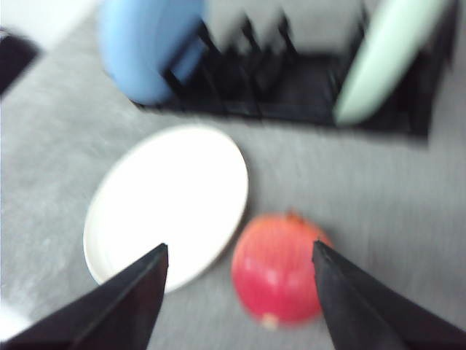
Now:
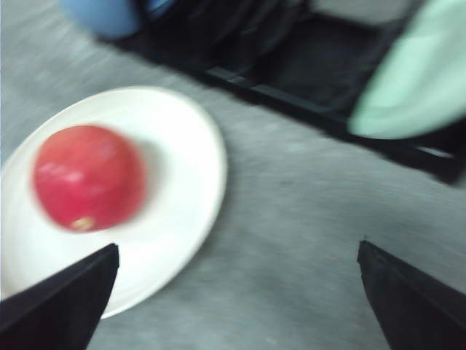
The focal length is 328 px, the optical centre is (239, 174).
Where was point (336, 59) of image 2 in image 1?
[318, 79]
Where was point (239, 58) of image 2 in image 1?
[246, 95]
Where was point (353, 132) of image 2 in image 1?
[336, 122]
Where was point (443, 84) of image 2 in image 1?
[358, 71]
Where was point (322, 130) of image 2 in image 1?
[316, 130]
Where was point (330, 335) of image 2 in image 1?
hidden
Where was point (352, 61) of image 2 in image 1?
[330, 77]
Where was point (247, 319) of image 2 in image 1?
hidden
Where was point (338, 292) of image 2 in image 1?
[347, 239]
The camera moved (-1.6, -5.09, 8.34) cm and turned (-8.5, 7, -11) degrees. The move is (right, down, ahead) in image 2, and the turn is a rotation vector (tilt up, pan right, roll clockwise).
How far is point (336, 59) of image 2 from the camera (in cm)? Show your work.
Same point in image 1: (318, 79)
Lens distortion: small
Without the rotation = (318, 79) rotated by (8.5, -7, 11) degrees = (301, 41)
Disparity in x = 301 - 336 = -35 px
Pixels from centre = 301 - 239 = 62 px
Depth = (focal length * move right - pixels from centre * move ahead) / disparity = (328 * (-1.6) - 62 * 8.34) / (-35) = (-524.8 - 517.08) / (-35) = -1041.88 / (-35) = 29.8 cm
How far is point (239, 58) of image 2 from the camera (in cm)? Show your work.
Same point in image 1: (246, 95)
Lens distortion: small
Without the rotation = (246, 95) rotated by (8.5, -7, 11) degrees = (226, 40)
Disparity in y = 40 - 58 = -18 px
Pixels from centre = 40 - 174 = -134 px
Depth = (focal length * move down - pixels from centre * move ahead) / disparity = (328 * (-5.09) - (-134) * 8.34) / (-18) = (-1669.52 - (-1117.56)) / (-18) = -551.96 / (-18) = 30.7 cm
